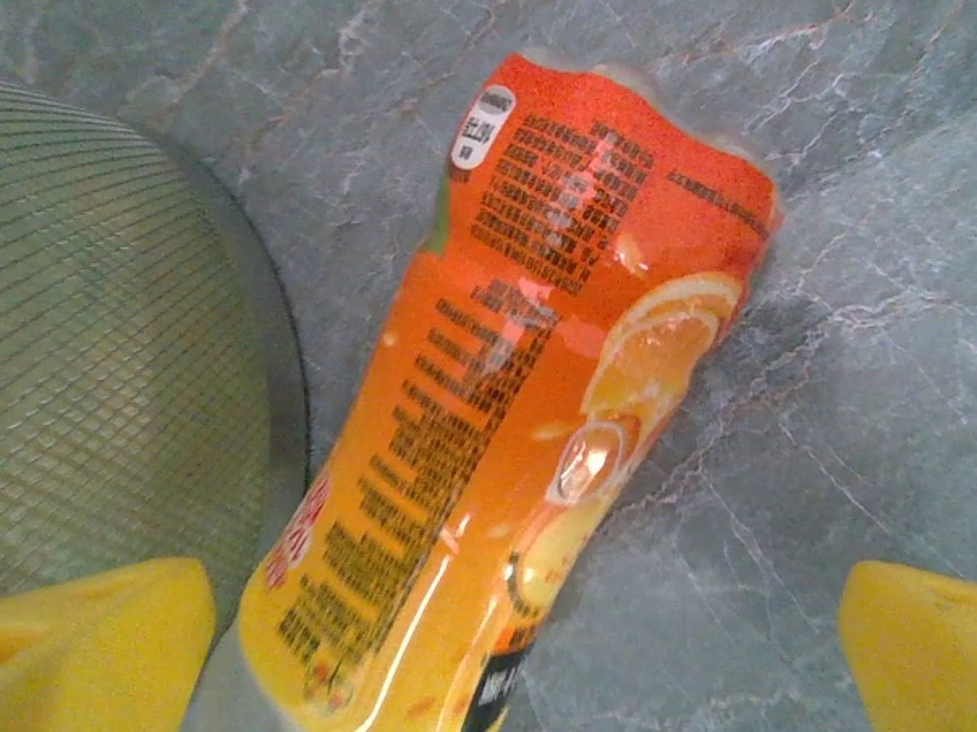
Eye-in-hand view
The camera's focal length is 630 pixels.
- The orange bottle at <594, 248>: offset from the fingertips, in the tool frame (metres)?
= 0.010 to the right, 0.045 up and 0.024 forward
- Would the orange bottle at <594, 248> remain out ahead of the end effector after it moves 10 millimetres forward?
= yes
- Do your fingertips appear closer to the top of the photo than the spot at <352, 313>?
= no
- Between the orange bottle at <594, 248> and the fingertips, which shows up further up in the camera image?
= the orange bottle at <594, 248>
